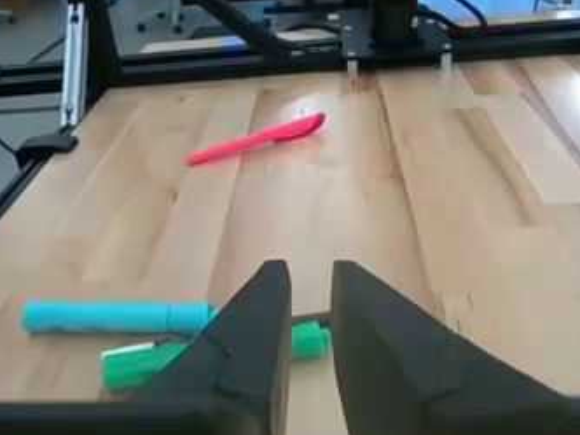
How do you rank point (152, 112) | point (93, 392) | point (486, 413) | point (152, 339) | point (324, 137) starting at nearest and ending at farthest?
point (486, 413) < point (93, 392) < point (152, 339) < point (324, 137) < point (152, 112)

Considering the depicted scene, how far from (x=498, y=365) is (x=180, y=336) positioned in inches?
10.84

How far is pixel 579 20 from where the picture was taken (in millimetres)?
682

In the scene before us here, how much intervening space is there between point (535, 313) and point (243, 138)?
291 mm

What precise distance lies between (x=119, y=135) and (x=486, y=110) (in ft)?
1.187

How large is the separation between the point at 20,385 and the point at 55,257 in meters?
0.117

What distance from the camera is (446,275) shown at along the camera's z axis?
1.169 ft

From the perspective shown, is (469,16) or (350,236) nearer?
(350,236)

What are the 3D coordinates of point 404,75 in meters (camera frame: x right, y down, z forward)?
(0.127, -0.159, 0.634)

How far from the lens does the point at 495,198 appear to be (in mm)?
421

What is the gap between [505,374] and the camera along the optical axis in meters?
0.067

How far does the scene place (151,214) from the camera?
440 mm

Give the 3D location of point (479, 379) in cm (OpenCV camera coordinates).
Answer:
(2.1, 1.8, 6.5)

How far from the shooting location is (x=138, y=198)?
1.517 feet

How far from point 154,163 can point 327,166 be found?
0.158m

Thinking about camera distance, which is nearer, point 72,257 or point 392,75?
point 72,257

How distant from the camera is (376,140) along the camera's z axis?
0.513m

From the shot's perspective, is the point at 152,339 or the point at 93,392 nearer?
the point at 93,392

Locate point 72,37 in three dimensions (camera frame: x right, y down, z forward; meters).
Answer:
(-0.249, -0.206, 0.625)

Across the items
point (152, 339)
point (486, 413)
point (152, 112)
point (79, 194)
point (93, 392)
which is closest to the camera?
point (486, 413)

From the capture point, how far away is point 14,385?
307 mm

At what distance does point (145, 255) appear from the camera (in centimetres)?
39.7

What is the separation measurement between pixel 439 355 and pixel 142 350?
258mm
